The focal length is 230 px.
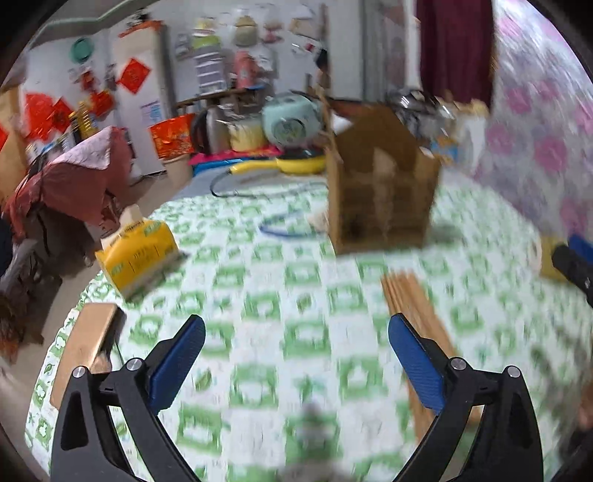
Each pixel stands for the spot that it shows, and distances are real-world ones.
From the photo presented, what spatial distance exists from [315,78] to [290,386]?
2.480 m

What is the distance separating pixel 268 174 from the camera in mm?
646

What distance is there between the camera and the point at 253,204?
1.514ft

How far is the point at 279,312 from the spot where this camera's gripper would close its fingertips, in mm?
116

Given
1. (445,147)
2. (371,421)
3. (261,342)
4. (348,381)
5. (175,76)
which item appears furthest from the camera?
(175,76)

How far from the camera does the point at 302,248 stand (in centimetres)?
32.9

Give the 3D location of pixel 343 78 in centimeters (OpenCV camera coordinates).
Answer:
(43.4, -165.3, 166.0)

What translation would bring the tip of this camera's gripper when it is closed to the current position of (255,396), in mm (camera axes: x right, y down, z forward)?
(-36, 89, 36)

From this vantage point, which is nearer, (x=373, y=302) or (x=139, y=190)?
(x=373, y=302)

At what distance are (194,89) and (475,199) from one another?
2.554 meters

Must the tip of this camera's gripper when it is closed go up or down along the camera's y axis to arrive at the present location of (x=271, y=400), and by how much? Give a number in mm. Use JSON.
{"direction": "down", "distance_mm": 90}

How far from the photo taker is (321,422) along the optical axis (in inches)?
5.77

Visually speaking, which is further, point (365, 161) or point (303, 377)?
point (365, 161)

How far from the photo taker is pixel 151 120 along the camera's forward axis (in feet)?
5.421

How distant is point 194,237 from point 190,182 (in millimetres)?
418

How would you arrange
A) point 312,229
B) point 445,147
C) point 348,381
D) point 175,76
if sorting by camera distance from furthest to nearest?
point 175,76, point 445,147, point 312,229, point 348,381

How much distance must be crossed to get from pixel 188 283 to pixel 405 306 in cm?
27.5

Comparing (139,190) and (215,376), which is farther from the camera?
(139,190)

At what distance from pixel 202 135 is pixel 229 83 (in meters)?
1.258

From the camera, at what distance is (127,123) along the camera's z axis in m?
1.615

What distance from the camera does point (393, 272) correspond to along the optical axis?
0.280m

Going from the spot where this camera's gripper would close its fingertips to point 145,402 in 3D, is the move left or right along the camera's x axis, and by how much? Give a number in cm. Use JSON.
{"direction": "left", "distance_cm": 4.7}

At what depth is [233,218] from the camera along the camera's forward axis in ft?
1.370

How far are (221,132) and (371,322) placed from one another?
94.4cm

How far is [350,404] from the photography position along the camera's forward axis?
0.157 m

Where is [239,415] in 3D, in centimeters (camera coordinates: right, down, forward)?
(-4.9, 13.6, 15.1)

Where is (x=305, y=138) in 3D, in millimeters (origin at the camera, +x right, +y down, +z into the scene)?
(31, -431, 783)
